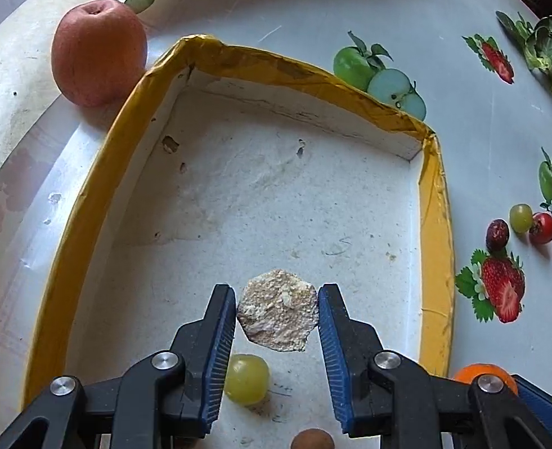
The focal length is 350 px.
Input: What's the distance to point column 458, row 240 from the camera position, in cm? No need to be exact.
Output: About 24 cm.
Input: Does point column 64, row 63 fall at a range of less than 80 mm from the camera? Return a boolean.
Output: False
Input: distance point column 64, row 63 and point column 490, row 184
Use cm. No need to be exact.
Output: About 35 cm.
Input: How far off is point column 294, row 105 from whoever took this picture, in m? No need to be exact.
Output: About 0.23 m.
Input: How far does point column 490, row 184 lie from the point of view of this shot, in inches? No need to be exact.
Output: About 11 in.
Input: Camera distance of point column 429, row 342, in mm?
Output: About 177 mm.
